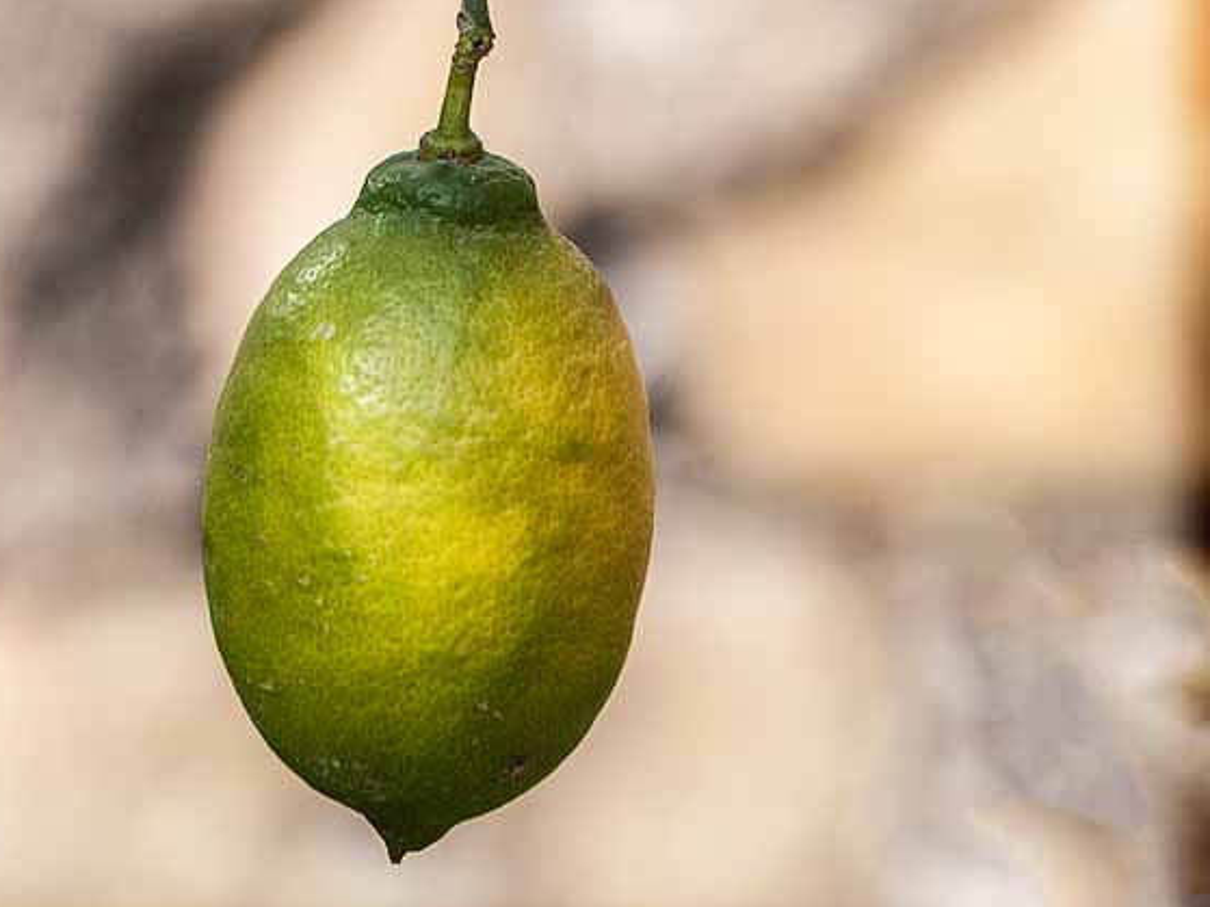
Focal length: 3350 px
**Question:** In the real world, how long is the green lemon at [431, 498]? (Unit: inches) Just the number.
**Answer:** 3.3

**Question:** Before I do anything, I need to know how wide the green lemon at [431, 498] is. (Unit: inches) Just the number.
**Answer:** 2.1

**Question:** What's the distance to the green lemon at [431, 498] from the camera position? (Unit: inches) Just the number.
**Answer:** 15.7

